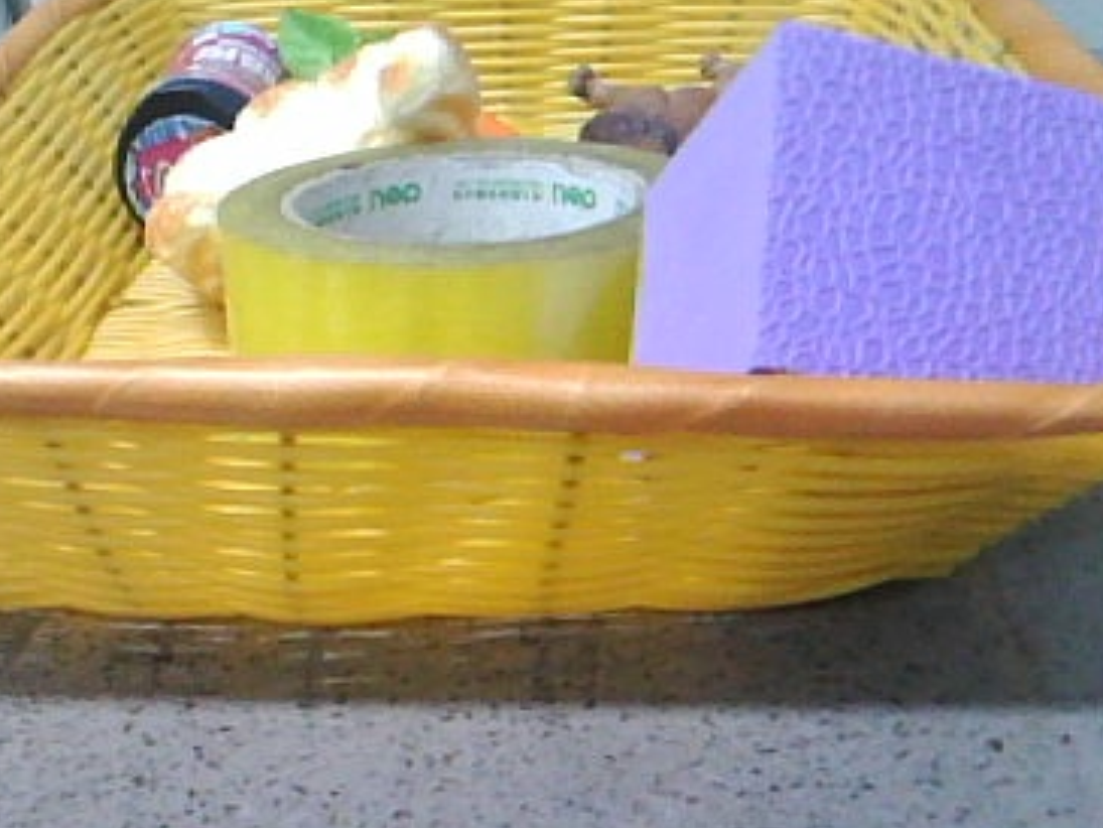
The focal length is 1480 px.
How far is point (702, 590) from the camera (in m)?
0.276
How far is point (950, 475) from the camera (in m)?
0.245
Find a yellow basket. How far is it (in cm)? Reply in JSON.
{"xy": [86, 460], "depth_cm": 25.1}
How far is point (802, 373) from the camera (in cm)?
23.0
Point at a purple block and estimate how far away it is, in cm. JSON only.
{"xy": [877, 210], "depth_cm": 23.8}
